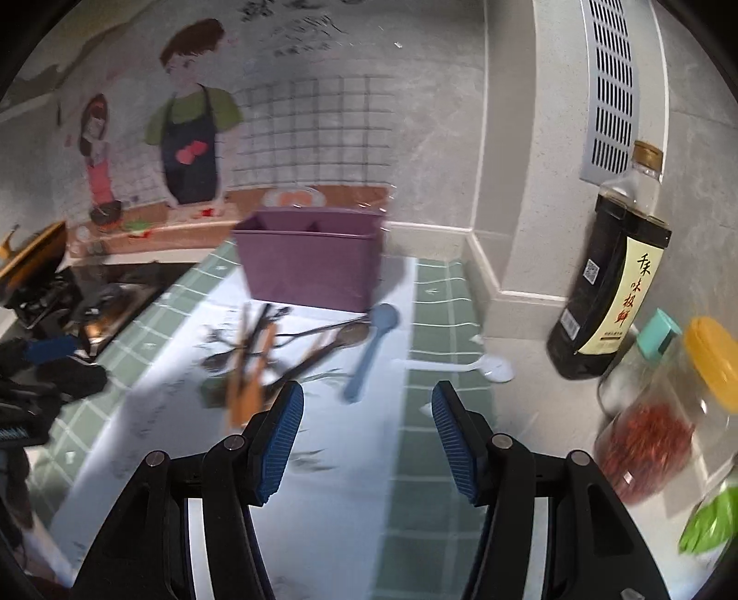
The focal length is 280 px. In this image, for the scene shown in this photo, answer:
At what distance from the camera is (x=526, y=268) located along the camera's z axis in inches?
11.05

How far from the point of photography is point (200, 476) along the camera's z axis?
6.2cm

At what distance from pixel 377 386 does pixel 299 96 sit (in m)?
0.446

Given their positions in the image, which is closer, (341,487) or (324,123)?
(341,487)

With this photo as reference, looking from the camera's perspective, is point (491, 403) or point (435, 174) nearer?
point (491, 403)

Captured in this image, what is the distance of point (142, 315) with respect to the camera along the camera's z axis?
0.322 m

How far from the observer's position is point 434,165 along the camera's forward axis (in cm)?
40.2

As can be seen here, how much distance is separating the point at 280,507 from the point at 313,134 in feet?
1.611

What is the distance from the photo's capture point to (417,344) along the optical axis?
0.313 meters

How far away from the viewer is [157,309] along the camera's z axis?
338 millimetres

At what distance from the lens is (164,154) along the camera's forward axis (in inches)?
16.34

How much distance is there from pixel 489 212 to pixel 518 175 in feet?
0.378

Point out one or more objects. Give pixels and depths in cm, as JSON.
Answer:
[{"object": "counter", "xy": [544, 397], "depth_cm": 24.8}, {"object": "dark sauce bottle", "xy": [609, 285], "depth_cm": 19.2}, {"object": "white spoon", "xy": [461, 367], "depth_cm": 27.9}]

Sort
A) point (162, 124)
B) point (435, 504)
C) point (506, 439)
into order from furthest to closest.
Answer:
point (162, 124)
point (435, 504)
point (506, 439)

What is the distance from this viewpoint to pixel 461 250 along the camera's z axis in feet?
1.528

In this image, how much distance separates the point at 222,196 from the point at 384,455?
528 mm

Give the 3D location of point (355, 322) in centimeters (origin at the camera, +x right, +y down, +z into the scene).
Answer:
(-1.6, 1.0, 33.9)

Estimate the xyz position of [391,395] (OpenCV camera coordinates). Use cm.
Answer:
(2.2, 7.7, 25.8)
